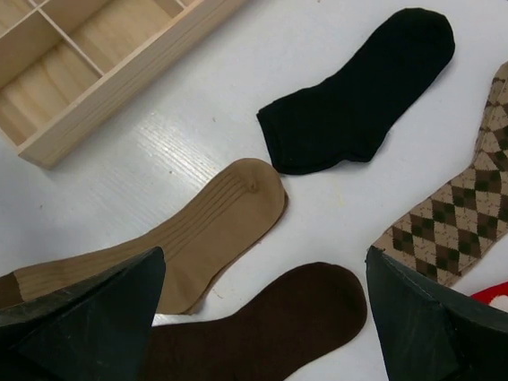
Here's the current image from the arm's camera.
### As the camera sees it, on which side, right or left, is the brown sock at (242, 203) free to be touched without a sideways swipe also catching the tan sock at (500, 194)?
left

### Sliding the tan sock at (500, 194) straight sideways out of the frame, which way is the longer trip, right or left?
left

